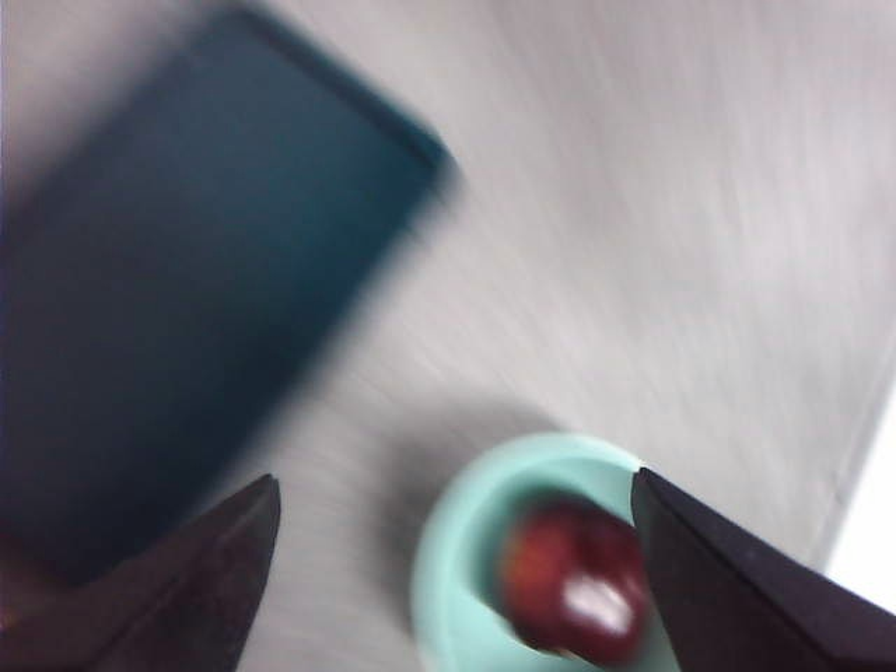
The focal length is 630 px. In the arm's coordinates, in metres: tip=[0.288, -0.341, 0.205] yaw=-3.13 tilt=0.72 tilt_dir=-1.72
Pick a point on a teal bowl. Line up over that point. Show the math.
Teal bowl: pixel (462, 636)
Spot straight below the gripper: (408, 536)
Error right in the picture ≈ 0.025 m
Error up in the picture ≈ -0.040 m
Picture right, in the arm's axes = (cos(yaw), sin(yaw)) = (cos(-3.13), sin(-3.13)) = (-1.000, -0.012)
Picture up, in the arm's axes = (-sin(yaw), cos(yaw)) = (0.012, -1.000)
Move = error right × picture right + error up × picture up = 0.025 × (-1.000, -0.012) + (-0.040) × (0.012, -1.000) = (-0.025, 0.040) m
Target = tip + move = (0.288, -0.341) + (-0.025, 0.040) = (0.263, -0.301) m
Distance to move = √((-0.025)² + 0.040²) = 0.047 m
Lined up before moving (within 0.02 m)? 0.047 ≥ 0.02, so no
